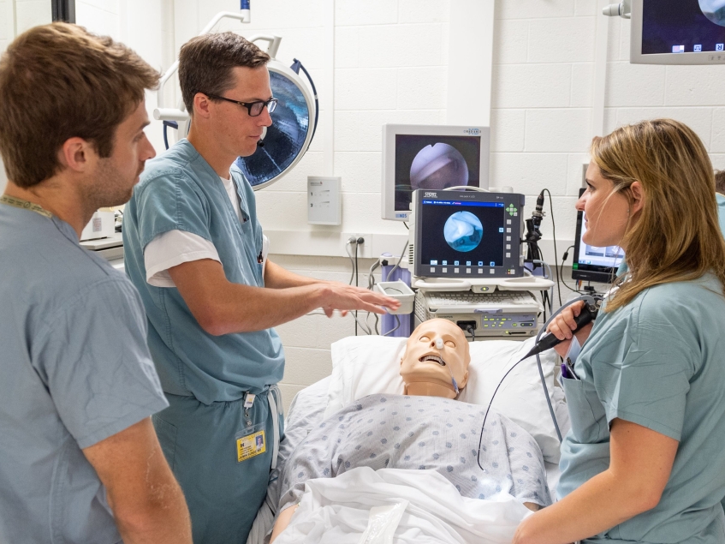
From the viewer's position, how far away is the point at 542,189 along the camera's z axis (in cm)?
356

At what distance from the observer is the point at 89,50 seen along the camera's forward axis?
924 millimetres

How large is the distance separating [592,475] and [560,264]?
2378 millimetres

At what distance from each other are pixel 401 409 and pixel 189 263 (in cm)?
78

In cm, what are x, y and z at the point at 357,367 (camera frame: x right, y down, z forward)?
(-2, 36, 258)

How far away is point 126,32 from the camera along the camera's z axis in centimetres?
361

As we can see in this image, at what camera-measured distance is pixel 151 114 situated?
325cm

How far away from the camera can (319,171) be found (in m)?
3.77

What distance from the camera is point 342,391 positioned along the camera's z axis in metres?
2.49

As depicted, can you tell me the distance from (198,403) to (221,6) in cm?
278

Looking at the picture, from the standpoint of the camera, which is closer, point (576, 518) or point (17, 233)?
point (17, 233)

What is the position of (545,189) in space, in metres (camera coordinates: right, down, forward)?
(0.89, -0.40, 3.36)

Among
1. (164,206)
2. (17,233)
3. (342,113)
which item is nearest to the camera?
(17,233)

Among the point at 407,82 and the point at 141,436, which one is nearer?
the point at 141,436

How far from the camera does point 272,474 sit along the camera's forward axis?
1.90 meters

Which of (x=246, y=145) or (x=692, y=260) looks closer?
(x=692, y=260)

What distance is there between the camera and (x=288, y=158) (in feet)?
10.3

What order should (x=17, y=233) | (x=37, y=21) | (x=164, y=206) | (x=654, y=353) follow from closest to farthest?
1. (x=17, y=233)
2. (x=654, y=353)
3. (x=164, y=206)
4. (x=37, y=21)

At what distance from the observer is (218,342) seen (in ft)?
5.55

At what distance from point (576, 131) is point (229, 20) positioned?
6.33 ft

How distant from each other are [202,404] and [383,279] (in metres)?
1.62

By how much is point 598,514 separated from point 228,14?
2.75 m

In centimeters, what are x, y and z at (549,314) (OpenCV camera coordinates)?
(91, 21, 337)
